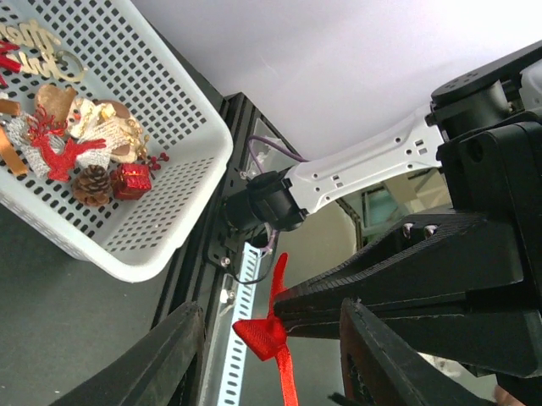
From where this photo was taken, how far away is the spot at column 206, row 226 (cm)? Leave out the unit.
51.1
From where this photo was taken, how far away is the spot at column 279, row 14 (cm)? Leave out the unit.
59.7
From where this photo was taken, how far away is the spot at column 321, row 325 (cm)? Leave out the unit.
11.3
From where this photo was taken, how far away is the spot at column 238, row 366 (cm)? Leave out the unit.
47.6
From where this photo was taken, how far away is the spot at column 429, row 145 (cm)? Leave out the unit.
36.8
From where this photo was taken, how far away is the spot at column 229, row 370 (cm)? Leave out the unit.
46.0
